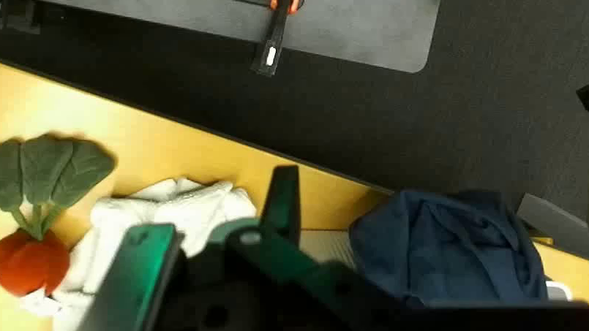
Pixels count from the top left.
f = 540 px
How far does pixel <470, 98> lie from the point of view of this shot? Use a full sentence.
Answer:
Pixel <470, 98> is at a depth of 57.9 inches.
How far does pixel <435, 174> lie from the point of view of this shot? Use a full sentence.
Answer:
Pixel <435, 174> is at a depth of 60.0 inches.
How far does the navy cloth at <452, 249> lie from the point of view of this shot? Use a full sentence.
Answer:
The navy cloth at <452, 249> is at a depth of 22.2 inches.
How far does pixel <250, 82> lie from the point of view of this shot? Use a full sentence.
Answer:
Pixel <250, 82> is at a depth of 55.4 inches.
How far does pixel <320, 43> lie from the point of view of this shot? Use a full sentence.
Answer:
Pixel <320, 43> is at a depth of 22.3 inches.
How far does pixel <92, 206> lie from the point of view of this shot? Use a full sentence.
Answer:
Pixel <92, 206> is at a depth of 27.2 inches.
